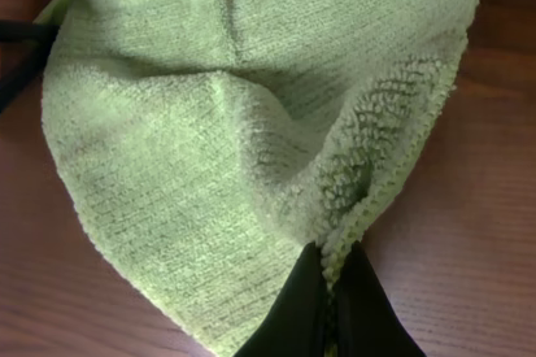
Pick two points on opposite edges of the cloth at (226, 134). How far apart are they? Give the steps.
Real size: about 26.0 cm
Endpoints: (72, 198), (465, 37)
Size in pixels = sqrt((465 - 72)^2 + (198 - 37)^2) = 425 px
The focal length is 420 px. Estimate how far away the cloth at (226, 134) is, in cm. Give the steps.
Distance from the camera = focal length * real size / size in pixels = 420 * 26.0 / 425 = 25.7 cm
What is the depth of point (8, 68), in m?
0.302
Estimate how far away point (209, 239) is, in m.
0.248
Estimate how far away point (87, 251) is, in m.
0.274
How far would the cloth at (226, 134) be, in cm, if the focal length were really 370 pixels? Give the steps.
Distance from the camera = focal length * real size / size in pixels = 370 * 26.0 / 425 = 22.6 cm
